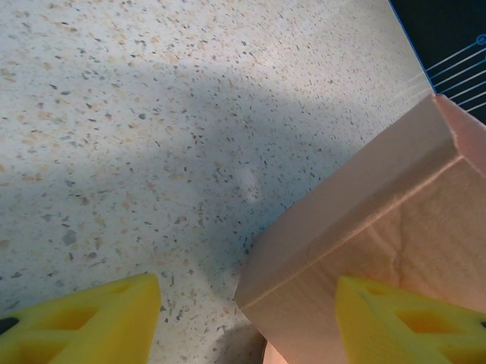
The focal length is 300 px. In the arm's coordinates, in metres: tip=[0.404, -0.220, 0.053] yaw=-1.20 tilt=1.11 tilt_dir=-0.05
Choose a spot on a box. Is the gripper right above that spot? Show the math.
Box: at (397, 219)
Spot straight below the gripper: (184, 300)
Error right in the picture ≈ 0.017 m
Error up in the picture ≈ 0.015 m
Picture right, in the arm's axes = (cos(yaw), sin(yaw)) = (cos(-1.20), sin(-1.20)) = (0.362, -0.932)
Picture up, in the arm's axes = (-sin(yaw), cos(yaw)) = (0.932, 0.362)
Move = error right · picture right + error up · picture up = 0.017 · (0.362, -0.932) + 0.015 · (0.932, 0.362) = (0.020, -0.010) m
Goal = tip + move = (0.404, -0.220) + (0.020, -0.010) = (0.424, -0.230) m
Distance to move = √(0.020² + (-0.010)²) = 0.022 m
Lined up (within 0.02 m)? 0.022 ≥ 0.02, so no
